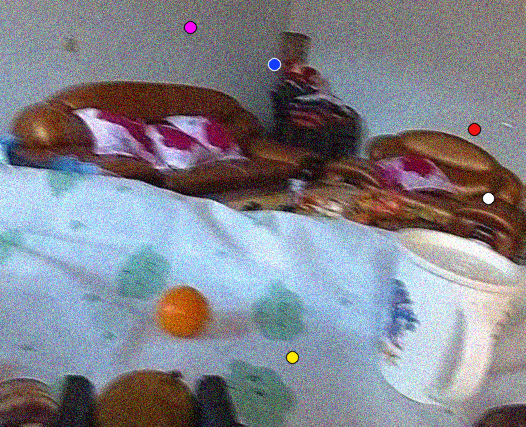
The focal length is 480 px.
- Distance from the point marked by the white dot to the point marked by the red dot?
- 85 centimeters
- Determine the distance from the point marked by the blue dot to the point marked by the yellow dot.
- 462 centimeters
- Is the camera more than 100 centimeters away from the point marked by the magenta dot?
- yes
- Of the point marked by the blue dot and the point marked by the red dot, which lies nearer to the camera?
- the point marked by the red dot
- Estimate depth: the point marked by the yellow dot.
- 32 centimeters
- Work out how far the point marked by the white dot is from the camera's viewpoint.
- 331 centimeters
